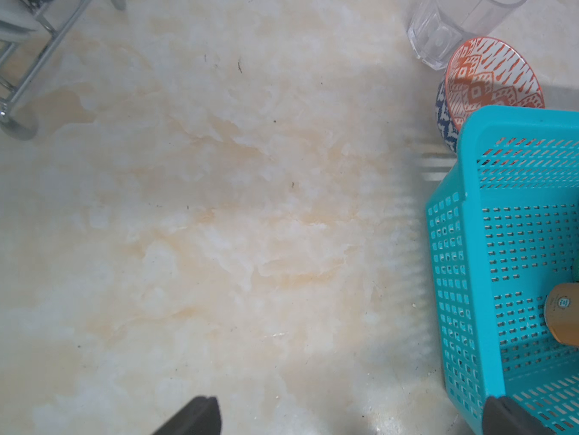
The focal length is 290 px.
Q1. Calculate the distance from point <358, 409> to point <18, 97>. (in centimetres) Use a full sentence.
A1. A straight line from point <358, 409> to point <18, 97> would be 33.3 cm long.

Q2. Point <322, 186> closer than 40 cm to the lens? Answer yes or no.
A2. yes

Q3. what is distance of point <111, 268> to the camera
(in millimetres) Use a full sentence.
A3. The depth of point <111, 268> is 234 mm.

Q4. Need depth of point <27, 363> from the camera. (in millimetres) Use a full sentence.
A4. The range from the camera to point <27, 363> is 219 mm.

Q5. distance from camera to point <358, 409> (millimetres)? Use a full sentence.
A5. Measured from the camera, point <358, 409> is 236 mm away.

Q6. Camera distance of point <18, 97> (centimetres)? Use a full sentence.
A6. Measured from the camera, point <18, 97> is 23.8 cm away.

